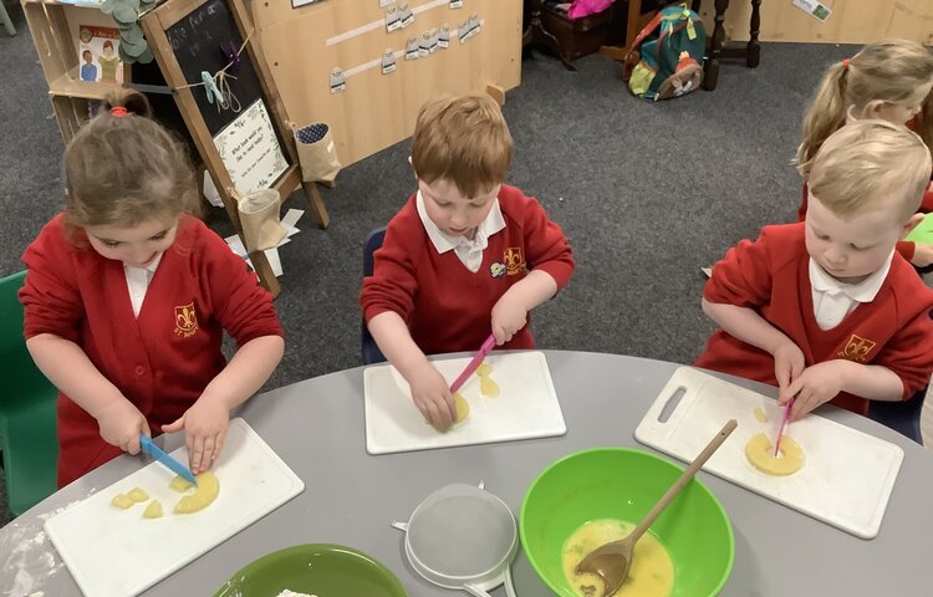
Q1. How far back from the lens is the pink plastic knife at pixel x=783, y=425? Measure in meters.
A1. approx. 1.633 meters

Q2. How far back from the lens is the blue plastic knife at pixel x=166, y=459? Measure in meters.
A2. approx. 1.585 meters

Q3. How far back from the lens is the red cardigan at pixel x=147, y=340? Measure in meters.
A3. approx. 1.800 meters

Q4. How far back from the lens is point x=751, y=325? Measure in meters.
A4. approx. 1.838 meters

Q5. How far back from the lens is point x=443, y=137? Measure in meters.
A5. approx. 1.733 meters

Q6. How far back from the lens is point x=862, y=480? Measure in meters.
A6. approx. 1.573 meters

